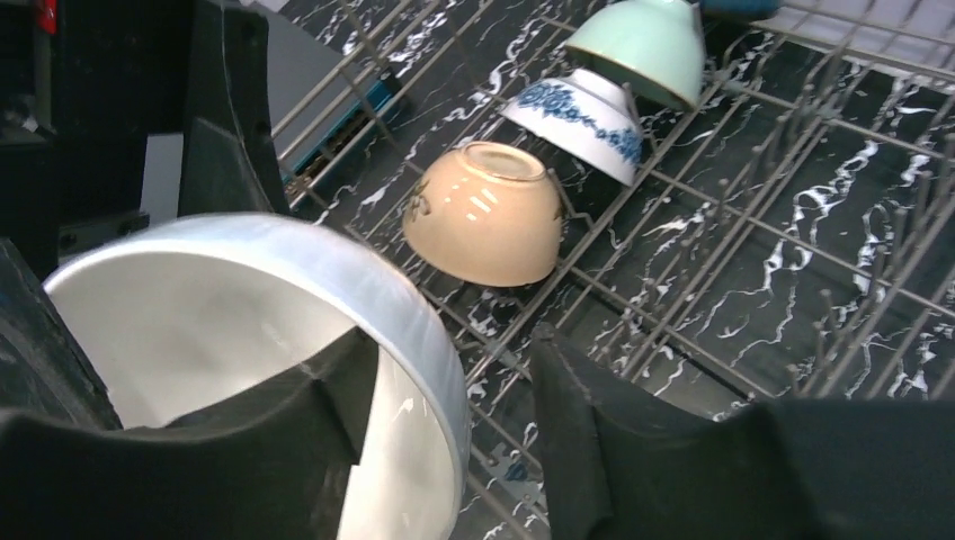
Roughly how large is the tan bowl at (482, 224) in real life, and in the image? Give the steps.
Real size ≈ 10.3 cm
Opposite edges: (411, 198), (561, 228)
Size in pixels = √((561 - 411)² + (228 - 198)²) = 153 px
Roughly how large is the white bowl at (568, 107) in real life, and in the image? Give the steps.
Real size ≈ 9.1 cm
Opposite edges: (531, 84), (641, 146)
Size in pixels = √((641 - 531)² + (146 - 84)²) = 126 px
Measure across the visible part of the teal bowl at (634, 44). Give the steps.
Real size ≈ 10.2 cm
Opposite edges: (570, 55), (704, 55)
Size in pixels = 704 - 570 = 134 px
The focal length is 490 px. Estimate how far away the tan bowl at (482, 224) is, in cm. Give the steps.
Depth = focal length · real size / size in pixels = 490 · 10.3 / 153 = 33.0 cm
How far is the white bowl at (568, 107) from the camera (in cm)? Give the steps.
Depth = focal length · real size / size in pixels = 490 · 9.1 / 126 = 35.4 cm
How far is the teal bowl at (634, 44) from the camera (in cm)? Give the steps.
Depth = focal length · real size / size in pixels = 490 · 10.2 / 134 = 37.3 cm
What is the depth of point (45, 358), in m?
0.104
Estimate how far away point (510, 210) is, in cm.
30.8
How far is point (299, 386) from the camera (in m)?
0.091
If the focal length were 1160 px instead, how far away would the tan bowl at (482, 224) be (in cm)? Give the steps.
Depth = focal length · real size / size in pixels = 1160 · 10.3 / 153 = 78.1 cm
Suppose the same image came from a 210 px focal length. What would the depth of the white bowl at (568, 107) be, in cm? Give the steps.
Depth = focal length · real size / size in pixels = 210 · 9.1 / 126 = 15.2 cm
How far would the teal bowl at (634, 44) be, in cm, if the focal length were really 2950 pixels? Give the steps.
Depth = focal length · real size / size in pixels = 2950 · 10.2 / 134 = 224.6 cm
